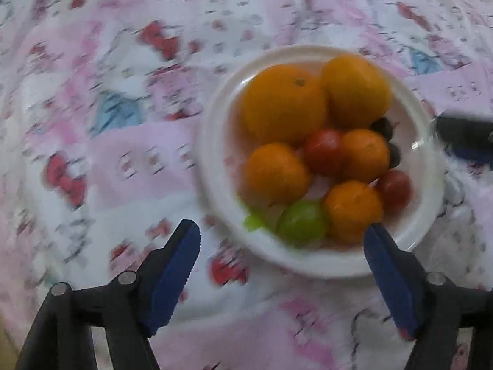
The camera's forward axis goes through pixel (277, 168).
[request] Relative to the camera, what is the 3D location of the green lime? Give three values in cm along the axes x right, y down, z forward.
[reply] [1.4, 3.9, 15.7]
